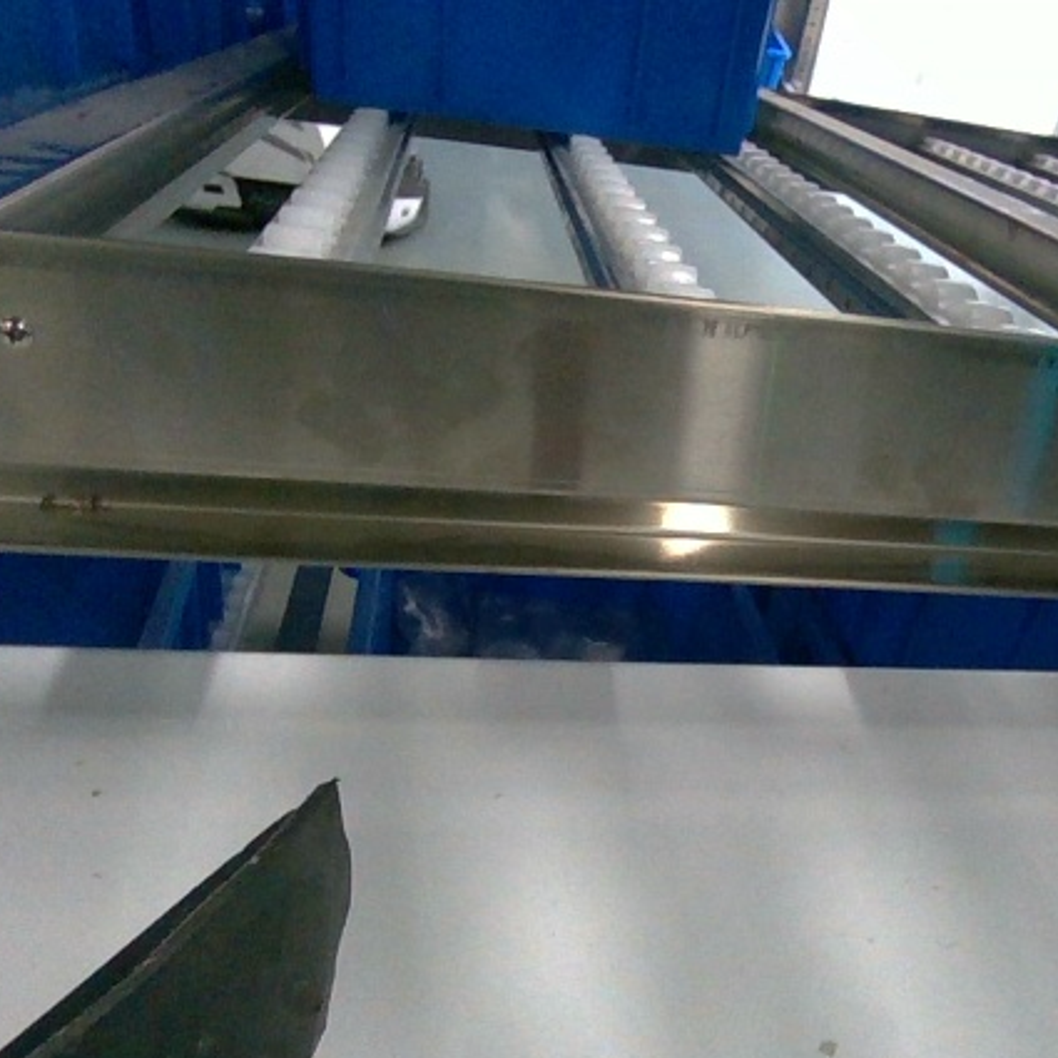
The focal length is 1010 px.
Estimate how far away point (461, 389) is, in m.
0.299
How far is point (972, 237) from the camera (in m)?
0.633
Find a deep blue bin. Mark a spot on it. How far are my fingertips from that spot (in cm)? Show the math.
Where the fingertips would meet: pixel (748, 849), depth ~ 10.0 cm
Deep blue bin: pixel (658, 73), depth ~ 73.3 cm
Ahead = object depth - fingertip depth = 73.3 - 10.0 = 63.3 cm
Right of the fingertips ~ -1.0 cm
Down from the fingertips ~ -42.5 cm
Straight-line distance = sqrt(ahead**2 + right**2 + down**2) = sqrt(63.3**2 + (-1.0)**2 + (-42.5)**2) = 76.3 cm
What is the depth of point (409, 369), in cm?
29.3
